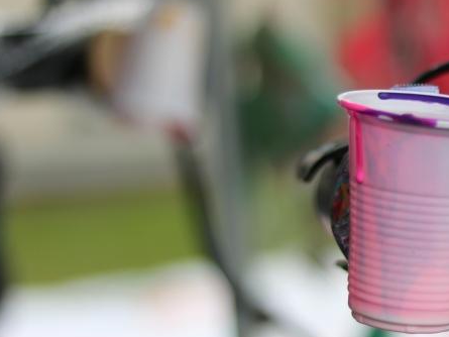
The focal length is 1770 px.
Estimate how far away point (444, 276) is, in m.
0.650
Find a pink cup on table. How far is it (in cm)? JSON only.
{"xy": [418, 202], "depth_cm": 64.2}
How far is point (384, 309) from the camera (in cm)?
65.1
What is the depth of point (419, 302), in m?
0.649
